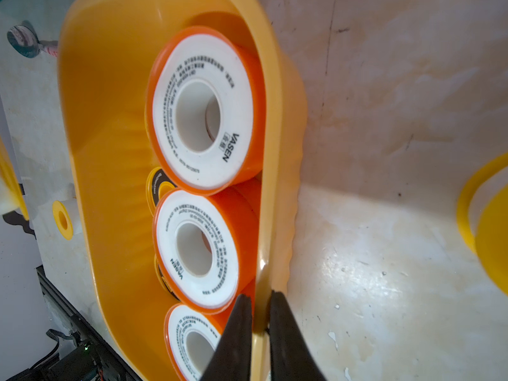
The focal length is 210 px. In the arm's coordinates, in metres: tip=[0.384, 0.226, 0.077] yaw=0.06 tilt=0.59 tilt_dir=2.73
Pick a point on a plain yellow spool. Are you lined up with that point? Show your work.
Plain yellow spool: at (504, 218)
Going straight down, the gripper lands at: (261, 307)
Gap right in the picture ≈ 0.080 m
Gap up in the picture ≈ 0.043 m
Picture right, in the arm's axes = (cos(yaw), sin(yaw)) = (cos(0.06), sin(0.06)) = (0.998, 0.060)
Picture up, in the arm's axes = (-sin(yaw), cos(yaw)) = (-0.060, 0.998)
Move = gap right × picture right + gap up × picture up = 0.080 × (0.998, 0.060) + 0.043 × (-0.060, 0.998) = (0.077, 0.048) m
New position = tip + move = (0.384, 0.226) + (0.077, 0.048) = (0.461, 0.274) m
Length of the move = √(0.077² + 0.048²) = 0.091 m
Lined up (within 0.02 m)? 0.091 ≥ 0.02, so no
